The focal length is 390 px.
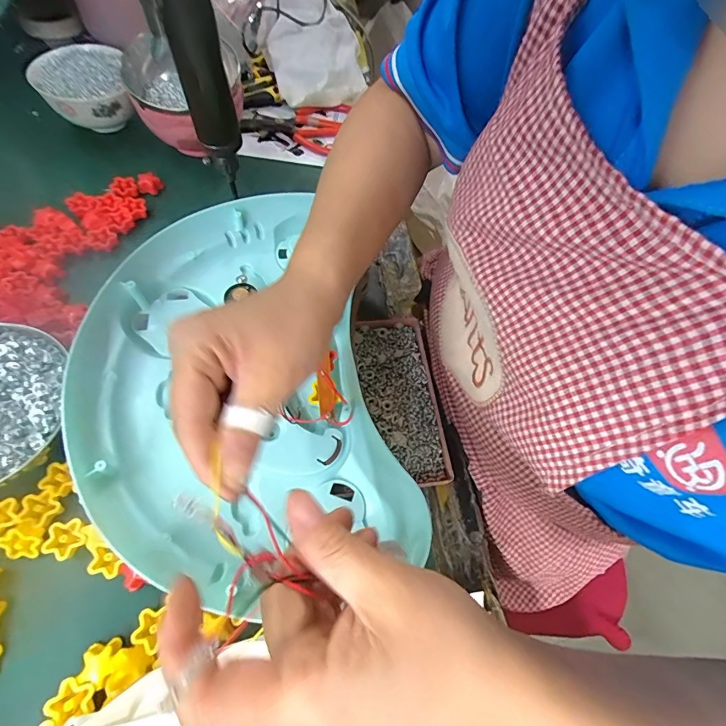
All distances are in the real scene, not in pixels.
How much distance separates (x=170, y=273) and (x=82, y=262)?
130mm

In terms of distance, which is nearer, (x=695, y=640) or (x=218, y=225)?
(x=218, y=225)

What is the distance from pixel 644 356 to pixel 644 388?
0.49 inches

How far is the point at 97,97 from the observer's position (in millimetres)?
427

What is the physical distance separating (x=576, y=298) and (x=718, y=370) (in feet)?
0.190

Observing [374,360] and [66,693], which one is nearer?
[66,693]

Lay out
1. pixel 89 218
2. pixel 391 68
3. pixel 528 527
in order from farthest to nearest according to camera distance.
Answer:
pixel 89 218, pixel 528 527, pixel 391 68

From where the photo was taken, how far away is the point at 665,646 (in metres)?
0.708

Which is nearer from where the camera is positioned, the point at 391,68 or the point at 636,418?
the point at 636,418

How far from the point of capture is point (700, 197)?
0.423ft

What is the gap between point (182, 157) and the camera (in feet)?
1.564

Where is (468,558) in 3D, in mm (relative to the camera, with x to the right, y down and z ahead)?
(84, 155, 310)

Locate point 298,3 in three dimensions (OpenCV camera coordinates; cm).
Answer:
(-10.0, -56.2, 60.9)

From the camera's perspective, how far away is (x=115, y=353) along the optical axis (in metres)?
0.292

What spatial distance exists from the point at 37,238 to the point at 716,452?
0.532 meters

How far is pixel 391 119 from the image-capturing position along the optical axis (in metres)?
0.271

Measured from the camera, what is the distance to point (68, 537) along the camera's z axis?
0.914ft

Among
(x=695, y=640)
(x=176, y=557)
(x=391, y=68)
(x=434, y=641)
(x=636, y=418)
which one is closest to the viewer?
(x=434, y=641)

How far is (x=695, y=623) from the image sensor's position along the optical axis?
2.308ft

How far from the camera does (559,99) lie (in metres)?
0.157

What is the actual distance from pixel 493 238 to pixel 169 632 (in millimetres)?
225

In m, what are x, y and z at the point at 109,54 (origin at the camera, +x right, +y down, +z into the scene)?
(-0.302, -0.367, 0.464)

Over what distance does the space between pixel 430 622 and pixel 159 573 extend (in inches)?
6.44
